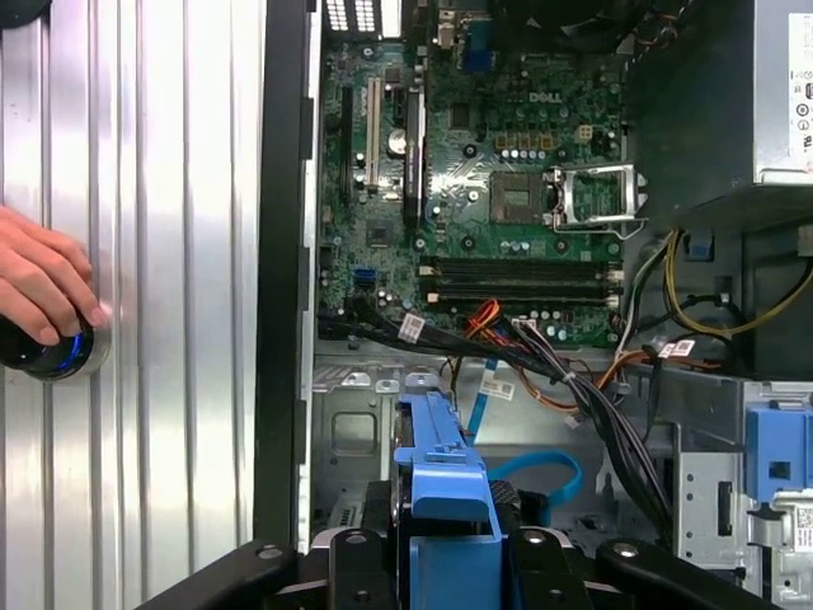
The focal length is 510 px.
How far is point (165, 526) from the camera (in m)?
0.416
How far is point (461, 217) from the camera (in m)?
0.406
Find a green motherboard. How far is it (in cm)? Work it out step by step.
Position in the image: (521, 117)
Edge pixels: (463, 319), (478, 72)
Size in pixels = √((478 − 463)² + (319 − 72)²) = 247 px
Physical size ≈ 20.2 cm
Distance from the camera = focal length × physical size / size in pixels = 510 × 20.2 / 247 = 41.7 cm
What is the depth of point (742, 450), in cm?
26.1
